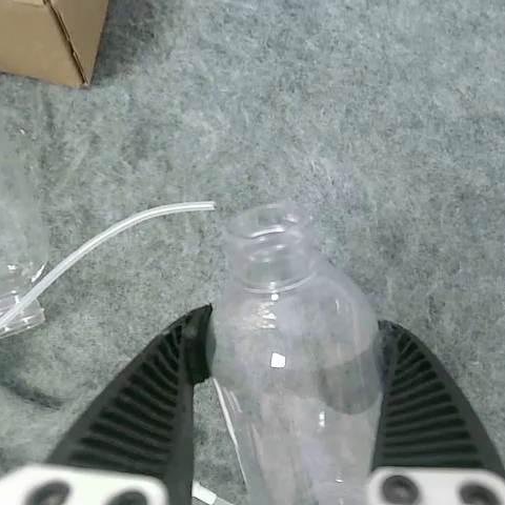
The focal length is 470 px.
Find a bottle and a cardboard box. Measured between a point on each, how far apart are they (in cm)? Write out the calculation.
Bottle: pixel (296, 357), depth ≈ 12.5 cm
Cardboard box: pixel (43, 39), depth ≈ 17.5 cm
Offset in the image plane ≈ 14.1 cm
Depth offset = 17.5 − 12.5 = 5.0 cm
Total distance = √(offset in the image plane² + depth offset²) = √(14.1² + 5.0²) = 15.0 cm
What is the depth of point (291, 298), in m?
0.129
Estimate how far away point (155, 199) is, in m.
0.206
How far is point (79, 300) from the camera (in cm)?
19.2
